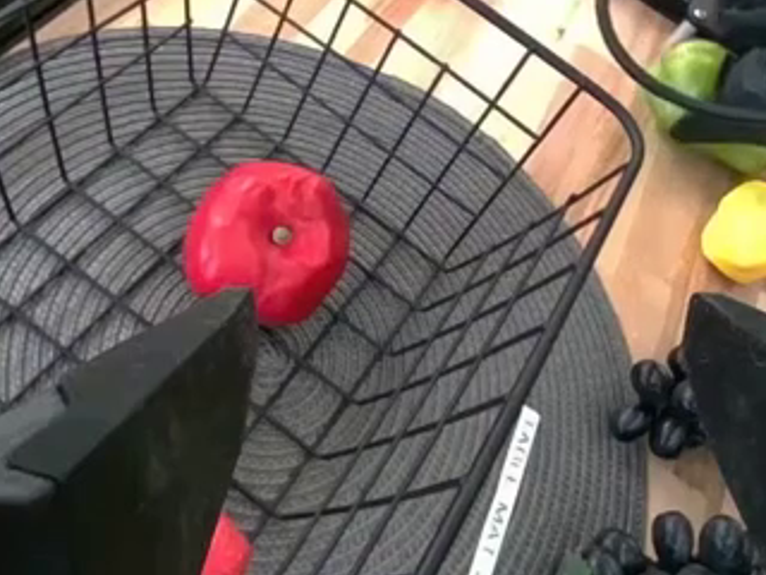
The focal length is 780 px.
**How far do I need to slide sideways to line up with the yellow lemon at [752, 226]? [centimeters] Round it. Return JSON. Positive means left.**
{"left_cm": -18}

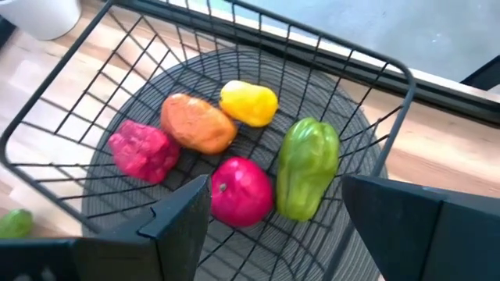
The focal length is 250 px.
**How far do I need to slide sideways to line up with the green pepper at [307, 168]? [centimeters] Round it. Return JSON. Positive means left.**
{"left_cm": -4}

